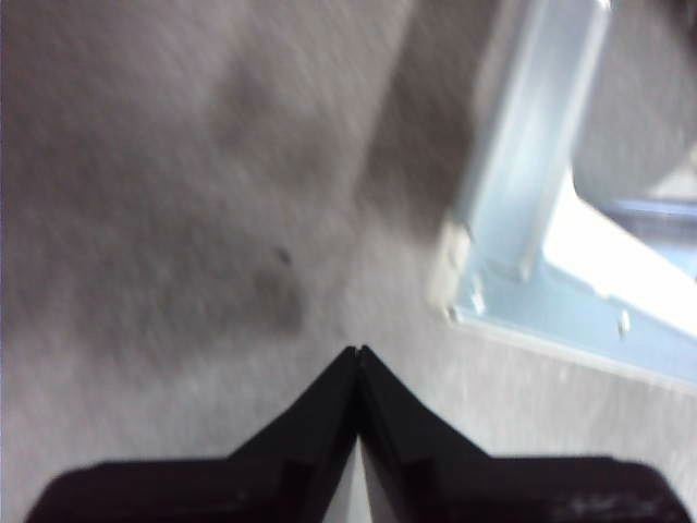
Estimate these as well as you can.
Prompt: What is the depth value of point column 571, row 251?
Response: 14 cm

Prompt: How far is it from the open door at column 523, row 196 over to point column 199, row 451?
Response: 11 cm

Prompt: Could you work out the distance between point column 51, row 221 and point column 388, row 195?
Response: 9 cm

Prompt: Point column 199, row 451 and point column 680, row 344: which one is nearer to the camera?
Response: point column 199, row 451

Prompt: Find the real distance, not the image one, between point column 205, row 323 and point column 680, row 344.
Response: 17 cm

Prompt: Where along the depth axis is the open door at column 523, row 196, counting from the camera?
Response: 13 cm

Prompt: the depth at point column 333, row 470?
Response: 9 cm

